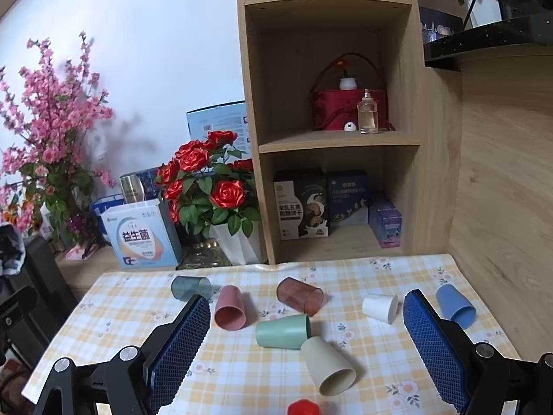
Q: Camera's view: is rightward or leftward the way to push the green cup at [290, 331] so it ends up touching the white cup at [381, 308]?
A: Rightward
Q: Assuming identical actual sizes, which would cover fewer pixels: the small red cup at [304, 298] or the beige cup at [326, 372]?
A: The small red cup
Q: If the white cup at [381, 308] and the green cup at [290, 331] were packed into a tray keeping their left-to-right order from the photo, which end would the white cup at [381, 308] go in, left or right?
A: Right
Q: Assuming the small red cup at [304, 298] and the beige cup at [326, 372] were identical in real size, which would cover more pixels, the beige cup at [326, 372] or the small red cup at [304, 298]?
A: The beige cup
